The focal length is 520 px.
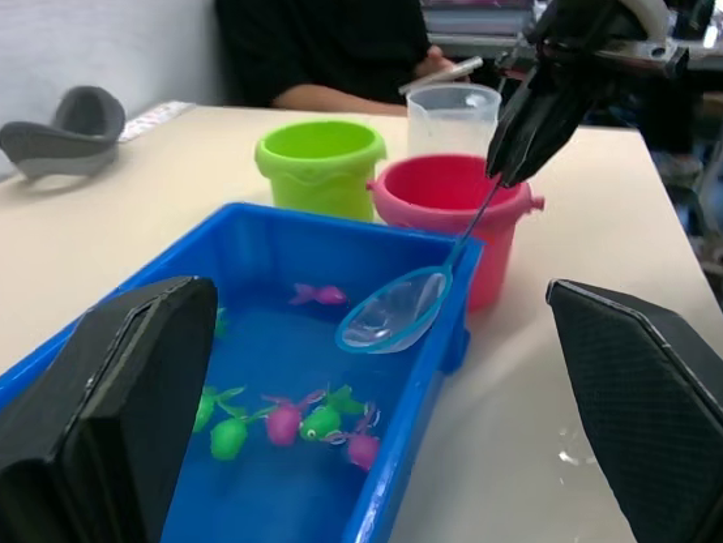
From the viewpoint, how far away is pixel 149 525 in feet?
0.22

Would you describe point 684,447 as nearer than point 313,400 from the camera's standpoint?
Yes

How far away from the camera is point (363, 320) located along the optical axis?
0.29 m

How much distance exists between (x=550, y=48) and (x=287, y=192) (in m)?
0.26

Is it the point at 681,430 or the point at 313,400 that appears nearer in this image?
the point at 681,430

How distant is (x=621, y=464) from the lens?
7.7 centimetres

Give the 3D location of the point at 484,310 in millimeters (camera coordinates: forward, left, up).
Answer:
(408, -97, -30)

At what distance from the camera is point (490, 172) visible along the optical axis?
30.0cm

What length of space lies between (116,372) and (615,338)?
7.1 cm

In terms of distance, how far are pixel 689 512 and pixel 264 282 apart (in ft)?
1.23

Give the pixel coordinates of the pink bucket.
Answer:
(454, 195)

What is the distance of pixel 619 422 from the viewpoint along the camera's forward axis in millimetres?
77

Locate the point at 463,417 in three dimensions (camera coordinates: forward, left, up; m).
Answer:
(0.320, -0.063, -0.091)

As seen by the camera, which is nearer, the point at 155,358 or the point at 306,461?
the point at 155,358

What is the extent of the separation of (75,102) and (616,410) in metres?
0.83

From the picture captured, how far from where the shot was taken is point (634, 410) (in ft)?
0.24

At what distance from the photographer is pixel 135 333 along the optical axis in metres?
0.07

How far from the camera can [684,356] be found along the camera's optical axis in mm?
67
